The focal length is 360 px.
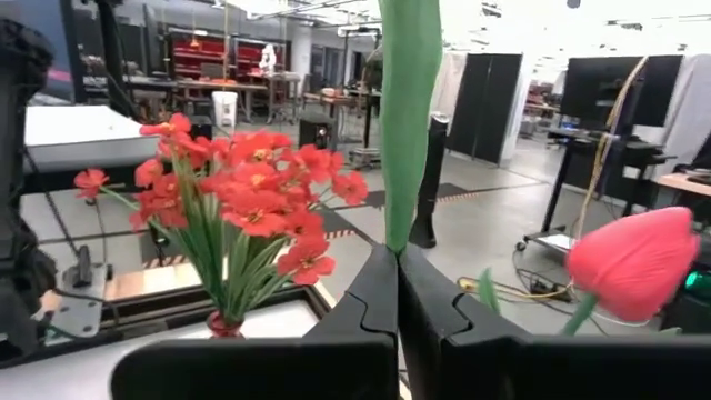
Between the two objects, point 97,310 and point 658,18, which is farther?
point 658,18

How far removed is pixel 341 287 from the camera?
84.66 inches

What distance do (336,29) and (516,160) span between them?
11.172ft

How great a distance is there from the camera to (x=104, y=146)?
796 mm

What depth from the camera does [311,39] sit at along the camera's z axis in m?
5.019

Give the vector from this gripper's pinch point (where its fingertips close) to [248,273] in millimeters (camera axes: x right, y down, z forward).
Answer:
(-112, 47, 216)

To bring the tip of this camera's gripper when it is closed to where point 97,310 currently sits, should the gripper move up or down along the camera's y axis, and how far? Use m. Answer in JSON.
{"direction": "down", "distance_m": 0.127}

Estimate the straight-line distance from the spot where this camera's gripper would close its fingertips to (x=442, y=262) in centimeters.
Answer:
256.4

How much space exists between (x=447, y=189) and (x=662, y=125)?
223.2 cm

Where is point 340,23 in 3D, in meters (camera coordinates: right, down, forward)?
(-0.274, -2.462, 4.935)

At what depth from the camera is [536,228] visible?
3334 mm

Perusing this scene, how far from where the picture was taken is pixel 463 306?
0.225 feet

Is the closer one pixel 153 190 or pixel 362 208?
pixel 153 190

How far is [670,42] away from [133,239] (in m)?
5.867

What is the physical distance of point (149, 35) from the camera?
302.6 cm

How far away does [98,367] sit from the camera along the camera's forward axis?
0.421 m

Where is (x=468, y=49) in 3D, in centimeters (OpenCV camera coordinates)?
(151.4, -214.1, 500.8)

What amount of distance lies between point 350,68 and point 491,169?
254.2 centimetres

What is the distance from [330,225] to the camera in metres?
3.041

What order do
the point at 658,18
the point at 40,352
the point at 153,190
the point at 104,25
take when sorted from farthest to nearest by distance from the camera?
the point at 658,18, the point at 104,25, the point at 40,352, the point at 153,190

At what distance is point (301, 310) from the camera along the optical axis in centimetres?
56.4

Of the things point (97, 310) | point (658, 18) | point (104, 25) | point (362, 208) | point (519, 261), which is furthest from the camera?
point (658, 18)

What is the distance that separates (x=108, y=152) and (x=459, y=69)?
524.6 centimetres

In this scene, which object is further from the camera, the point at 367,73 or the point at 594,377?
the point at 367,73

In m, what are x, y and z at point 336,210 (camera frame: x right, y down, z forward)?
(-0.226, 0.080, 3.362)

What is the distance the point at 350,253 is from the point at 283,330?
2.058m

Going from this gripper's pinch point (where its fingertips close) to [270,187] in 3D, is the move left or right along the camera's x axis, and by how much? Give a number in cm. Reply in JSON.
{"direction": "left", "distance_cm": 7.7}
